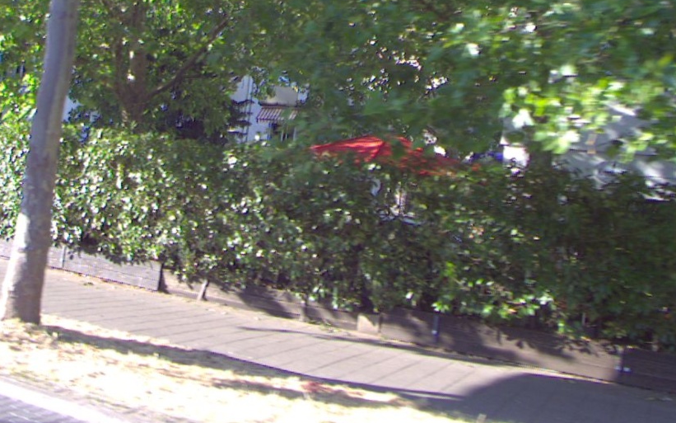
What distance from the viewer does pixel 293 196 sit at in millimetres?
11080

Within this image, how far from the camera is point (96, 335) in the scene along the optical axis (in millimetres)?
7815

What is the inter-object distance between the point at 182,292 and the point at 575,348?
5613 mm

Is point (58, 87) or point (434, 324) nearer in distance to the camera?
point (58, 87)

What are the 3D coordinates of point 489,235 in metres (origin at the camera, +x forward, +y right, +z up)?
(10.37, 1.81, -0.28)

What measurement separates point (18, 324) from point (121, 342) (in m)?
1.09

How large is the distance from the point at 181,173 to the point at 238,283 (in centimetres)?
189

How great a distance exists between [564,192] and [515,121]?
3.70 m

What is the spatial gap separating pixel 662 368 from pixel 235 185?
5.82m

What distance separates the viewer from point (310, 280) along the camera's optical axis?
39.3ft

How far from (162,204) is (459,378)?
517cm

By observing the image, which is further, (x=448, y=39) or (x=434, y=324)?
(x=434, y=324)

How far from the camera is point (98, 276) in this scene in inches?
506

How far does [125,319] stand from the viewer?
376 inches

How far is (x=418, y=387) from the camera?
27.1 ft

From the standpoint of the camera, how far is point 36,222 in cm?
696

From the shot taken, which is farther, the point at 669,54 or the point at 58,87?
the point at 58,87

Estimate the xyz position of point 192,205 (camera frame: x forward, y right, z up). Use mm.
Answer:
(11861, -2171, 80)

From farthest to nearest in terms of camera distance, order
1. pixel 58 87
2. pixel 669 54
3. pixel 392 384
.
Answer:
pixel 392 384 > pixel 58 87 > pixel 669 54

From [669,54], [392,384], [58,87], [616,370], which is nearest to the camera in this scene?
[669,54]

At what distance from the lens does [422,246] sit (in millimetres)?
10812

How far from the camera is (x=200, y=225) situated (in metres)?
11.7

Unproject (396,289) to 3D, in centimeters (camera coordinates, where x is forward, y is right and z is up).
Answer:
(1129, 76, -101)
